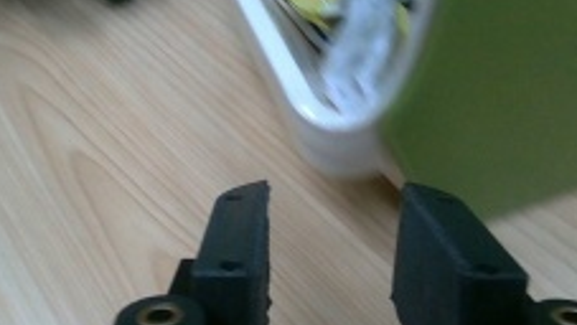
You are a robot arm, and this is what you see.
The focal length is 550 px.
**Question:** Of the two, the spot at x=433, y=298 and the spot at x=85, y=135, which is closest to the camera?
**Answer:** the spot at x=433, y=298

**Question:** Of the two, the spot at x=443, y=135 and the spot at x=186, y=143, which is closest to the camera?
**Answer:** the spot at x=443, y=135

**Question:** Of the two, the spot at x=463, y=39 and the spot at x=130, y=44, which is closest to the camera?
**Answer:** the spot at x=463, y=39

